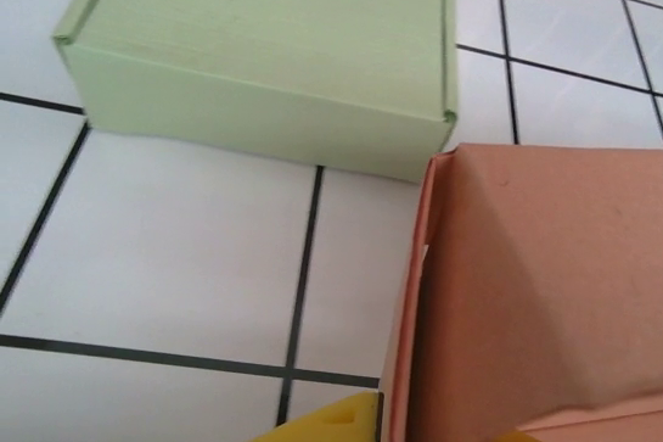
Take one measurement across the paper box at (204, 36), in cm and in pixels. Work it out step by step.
Physical size ≈ 15.0 cm
Edge pixels: (66, 14), (455, 77)
Size in pixels = √((455 − 66)² + (77 − 14)²) = 394 px
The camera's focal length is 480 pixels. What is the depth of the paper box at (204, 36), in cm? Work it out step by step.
Depth = focal length × physical size ÷ size in pixels = 480 × 15.0 ÷ 394 = 18.3 cm
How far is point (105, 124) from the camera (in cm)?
20.0
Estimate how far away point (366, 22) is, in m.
0.211
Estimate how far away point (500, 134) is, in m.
0.256
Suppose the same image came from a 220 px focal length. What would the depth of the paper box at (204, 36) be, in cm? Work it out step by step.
Depth = focal length × physical size ÷ size in pixels = 220 × 15.0 ÷ 394 = 8.4 cm
